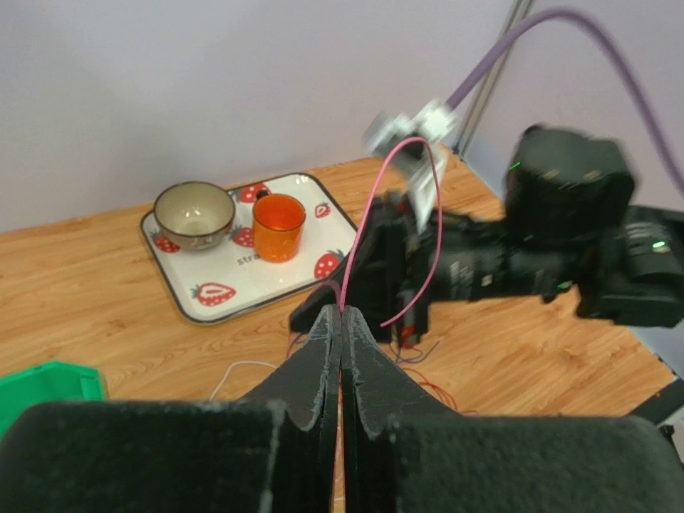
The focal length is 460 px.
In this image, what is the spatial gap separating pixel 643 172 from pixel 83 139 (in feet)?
3.095

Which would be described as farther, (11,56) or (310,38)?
(310,38)

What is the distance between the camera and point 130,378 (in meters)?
0.630

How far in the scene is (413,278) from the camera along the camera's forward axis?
1.009ft

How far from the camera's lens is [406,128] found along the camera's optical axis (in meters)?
0.279

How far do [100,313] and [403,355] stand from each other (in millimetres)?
465

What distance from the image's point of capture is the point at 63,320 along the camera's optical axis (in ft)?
2.188

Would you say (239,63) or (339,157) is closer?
(239,63)

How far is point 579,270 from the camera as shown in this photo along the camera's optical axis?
31.5cm

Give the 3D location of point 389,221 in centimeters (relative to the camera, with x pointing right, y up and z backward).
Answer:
(3.1, 2.2, -29.9)

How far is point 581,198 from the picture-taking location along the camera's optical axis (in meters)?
0.265

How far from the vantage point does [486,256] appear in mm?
313

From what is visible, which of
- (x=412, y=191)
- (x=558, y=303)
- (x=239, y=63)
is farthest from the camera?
(x=558, y=303)

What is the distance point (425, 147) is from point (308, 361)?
0.704 ft

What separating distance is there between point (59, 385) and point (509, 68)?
1.025 meters

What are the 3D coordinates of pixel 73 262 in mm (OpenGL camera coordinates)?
(-428, -10, -736)

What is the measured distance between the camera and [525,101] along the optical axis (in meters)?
1.002
